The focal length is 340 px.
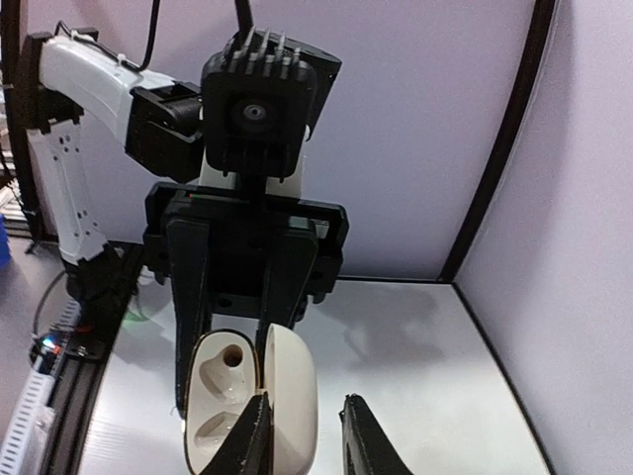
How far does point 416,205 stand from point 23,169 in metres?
0.870

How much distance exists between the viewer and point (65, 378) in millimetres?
398

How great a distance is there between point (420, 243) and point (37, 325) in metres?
0.832

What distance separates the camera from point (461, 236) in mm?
766

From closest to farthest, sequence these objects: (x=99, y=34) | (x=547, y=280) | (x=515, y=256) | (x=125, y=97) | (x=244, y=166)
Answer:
1. (x=244, y=166)
2. (x=125, y=97)
3. (x=99, y=34)
4. (x=547, y=280)
5. (x=515, y=256)

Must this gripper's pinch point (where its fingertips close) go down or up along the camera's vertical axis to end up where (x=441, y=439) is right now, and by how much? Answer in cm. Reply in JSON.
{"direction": "down", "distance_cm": 26.0}

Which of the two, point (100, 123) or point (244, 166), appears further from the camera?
point (100, 123)

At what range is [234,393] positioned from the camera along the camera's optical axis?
0.096 meters

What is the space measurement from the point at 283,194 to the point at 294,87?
0.251 feet

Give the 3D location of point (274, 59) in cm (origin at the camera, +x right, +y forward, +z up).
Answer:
(-1.0, 9.3, 5.4)

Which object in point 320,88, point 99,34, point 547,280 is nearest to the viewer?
point 320,88

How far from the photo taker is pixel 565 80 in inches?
18.31

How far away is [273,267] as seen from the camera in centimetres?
13.9

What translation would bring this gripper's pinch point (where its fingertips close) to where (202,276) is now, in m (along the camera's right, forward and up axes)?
(-0.043, 0.038, 0.036)

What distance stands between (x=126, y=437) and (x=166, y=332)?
0.664 ft

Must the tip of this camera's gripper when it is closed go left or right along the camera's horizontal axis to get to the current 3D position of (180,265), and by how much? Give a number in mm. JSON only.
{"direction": "left", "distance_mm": 53}

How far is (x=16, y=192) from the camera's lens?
2.353 feet

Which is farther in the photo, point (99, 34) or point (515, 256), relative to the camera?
point (515, 256)

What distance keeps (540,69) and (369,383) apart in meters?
0.701

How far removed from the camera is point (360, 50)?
1.728ft

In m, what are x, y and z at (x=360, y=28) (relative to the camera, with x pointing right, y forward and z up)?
(0.090, 0.503, 0.361)

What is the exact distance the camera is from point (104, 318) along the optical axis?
50.2 cm

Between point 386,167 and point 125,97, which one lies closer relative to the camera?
point 125,97

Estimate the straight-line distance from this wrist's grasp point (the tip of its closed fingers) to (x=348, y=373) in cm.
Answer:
47.1

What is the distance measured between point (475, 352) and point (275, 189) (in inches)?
24.32

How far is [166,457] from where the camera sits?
0.350m

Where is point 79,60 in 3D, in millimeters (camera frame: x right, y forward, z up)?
(-224, 248, 173)
